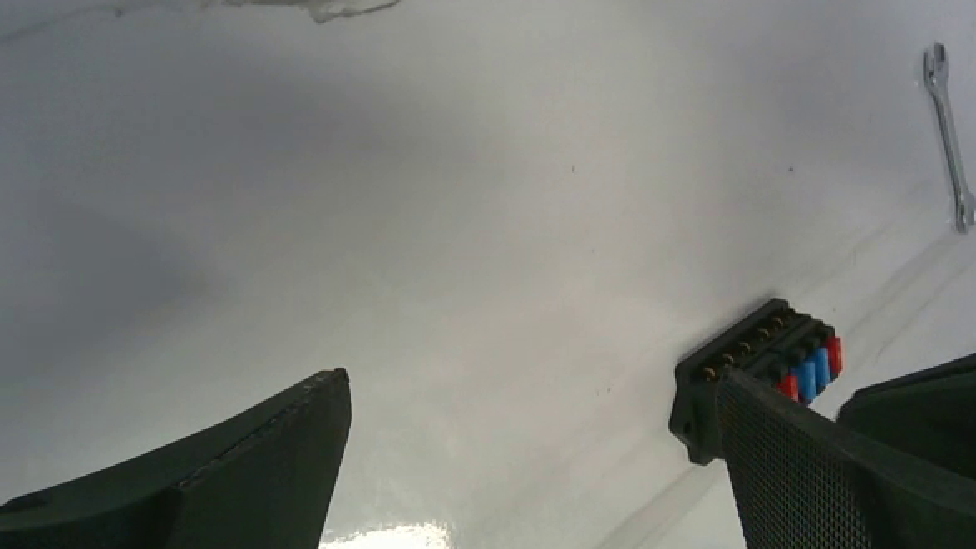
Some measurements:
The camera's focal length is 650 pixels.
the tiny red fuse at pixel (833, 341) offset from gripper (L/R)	16.1 cm right
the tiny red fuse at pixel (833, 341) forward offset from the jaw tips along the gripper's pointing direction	11.4 cm
